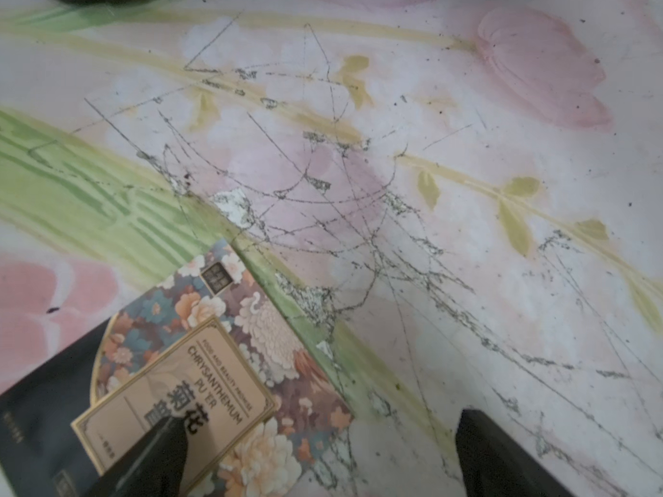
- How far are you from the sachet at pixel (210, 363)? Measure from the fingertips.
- roughly 4.5 centimetres
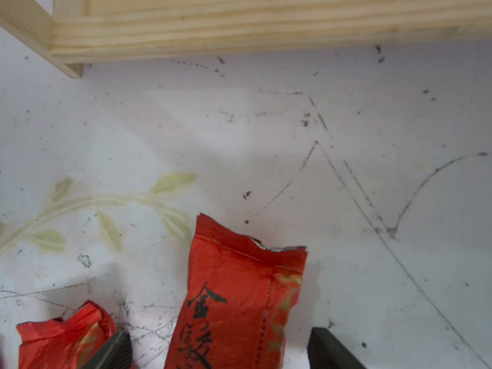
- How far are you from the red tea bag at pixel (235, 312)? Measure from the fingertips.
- roughly 1.3 centimetres
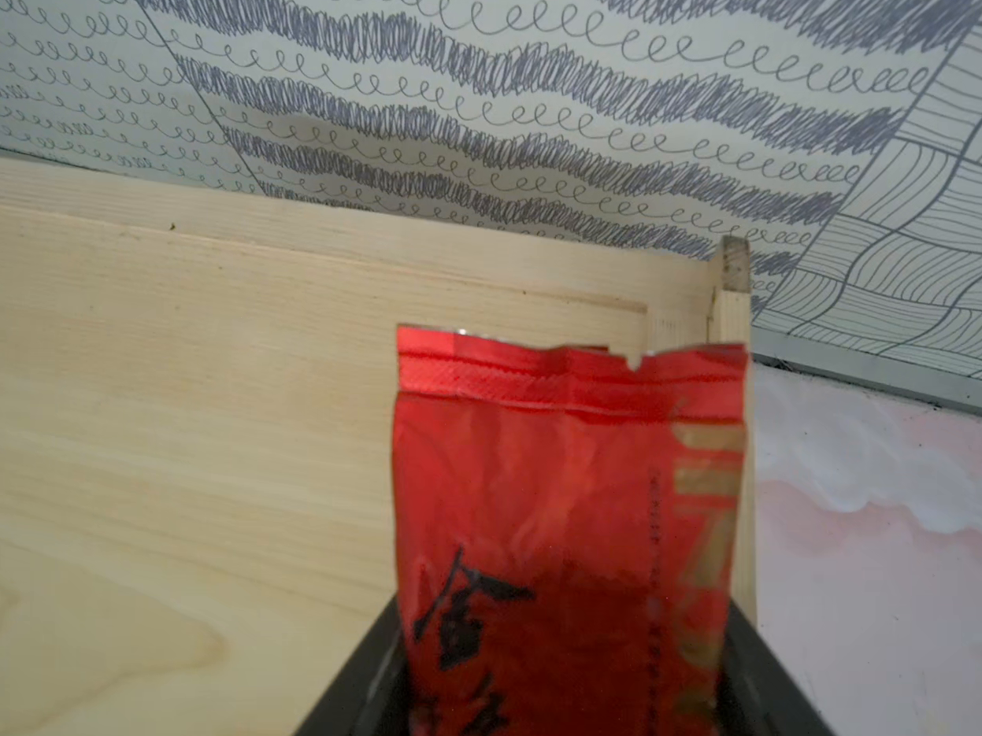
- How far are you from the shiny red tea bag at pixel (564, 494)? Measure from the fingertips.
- roughly 4.1 centimetres
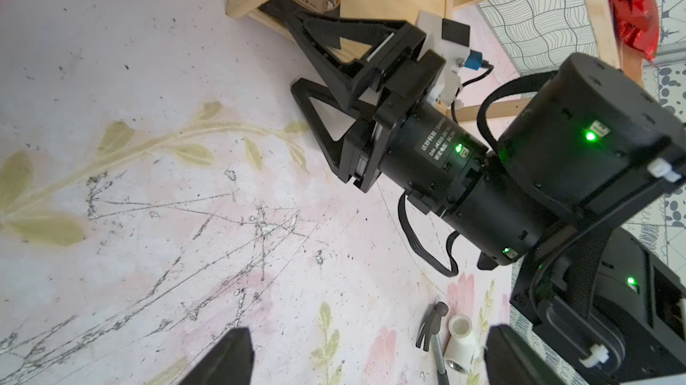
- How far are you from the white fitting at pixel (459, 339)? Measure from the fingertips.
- roughly 42.2 centimetres
